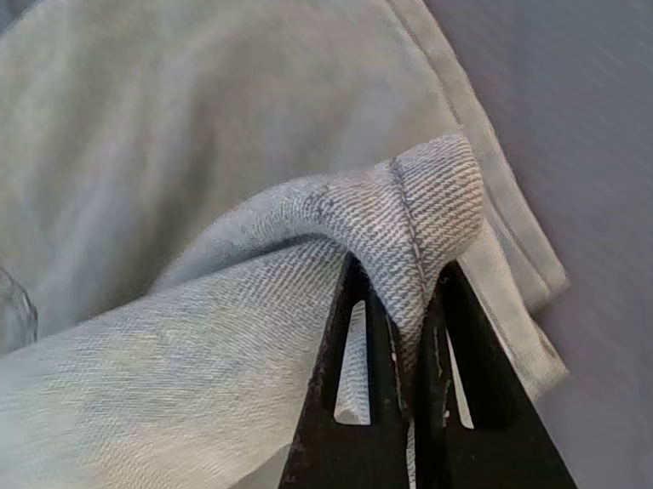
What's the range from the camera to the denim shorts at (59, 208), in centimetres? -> approx. 28.8 centimetres
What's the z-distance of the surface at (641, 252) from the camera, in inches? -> approx. 10.5 inches
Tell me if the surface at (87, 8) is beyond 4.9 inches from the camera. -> yes
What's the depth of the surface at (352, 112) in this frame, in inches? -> approx. 10.9 inches
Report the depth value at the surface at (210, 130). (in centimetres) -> approx. 28.3 centimetres
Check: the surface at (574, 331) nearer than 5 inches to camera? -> no
